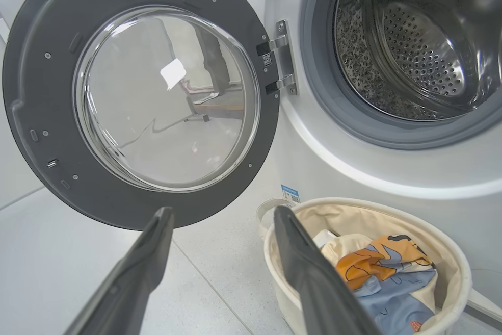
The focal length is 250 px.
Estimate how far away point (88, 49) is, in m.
0.355
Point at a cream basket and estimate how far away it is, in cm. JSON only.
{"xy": [452, 280], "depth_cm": 33.6}
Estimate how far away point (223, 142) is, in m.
0.506
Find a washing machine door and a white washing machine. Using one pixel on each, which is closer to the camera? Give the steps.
Washing machine door: pixel (53, 118), depth ≈ 35.9 cm
White washing machine: pixel (409, 168), depth ≈ 42.3 cm
Depths: 35.9 < 42.3
Answer: washing machine door
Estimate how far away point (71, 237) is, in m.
1.203
